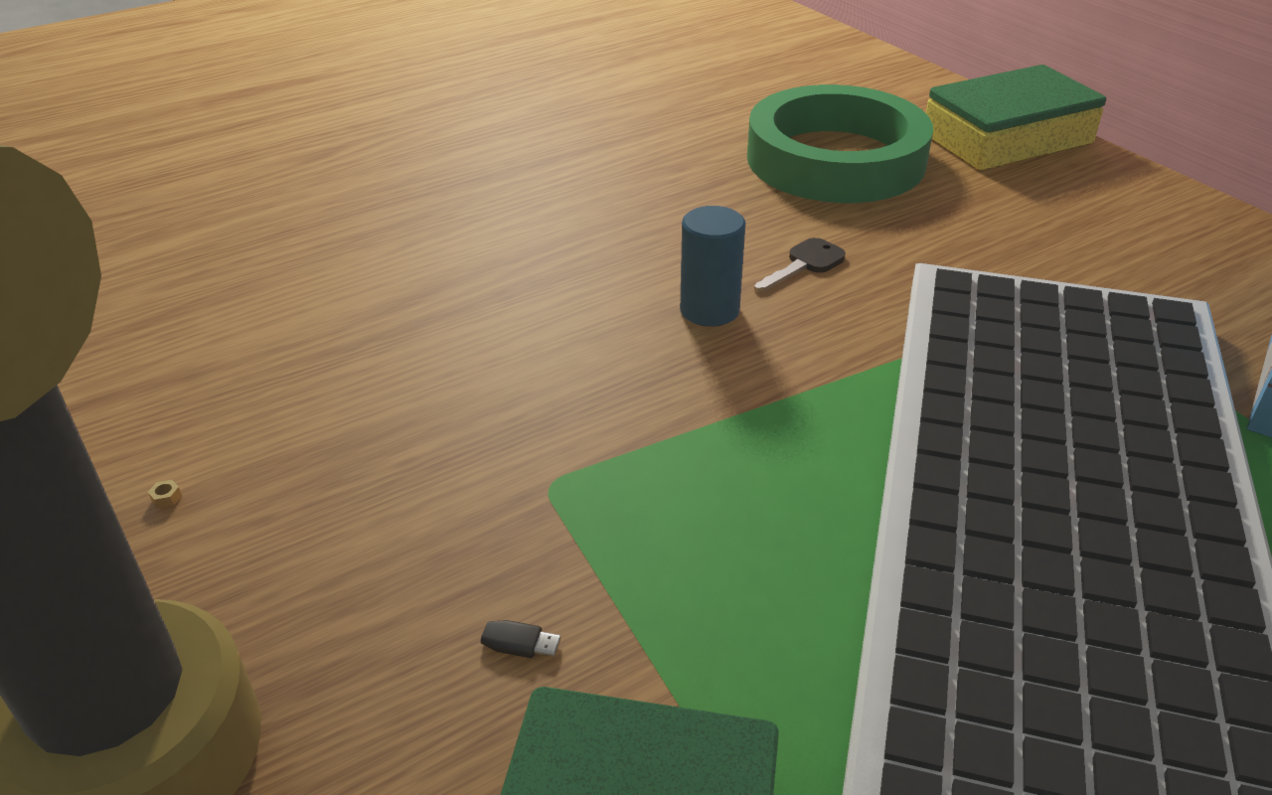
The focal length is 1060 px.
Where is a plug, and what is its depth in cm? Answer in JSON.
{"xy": [519, 639], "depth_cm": 34.5}
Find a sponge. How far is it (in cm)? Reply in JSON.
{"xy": [1014, 115], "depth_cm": 59.3}
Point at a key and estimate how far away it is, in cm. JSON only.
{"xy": [807, 258], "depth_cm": 52.7}
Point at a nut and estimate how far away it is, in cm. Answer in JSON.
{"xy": [165, 494], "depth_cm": 39.8}
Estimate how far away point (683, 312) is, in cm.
49.3
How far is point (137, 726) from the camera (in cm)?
28.3
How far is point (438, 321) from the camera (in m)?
0.494
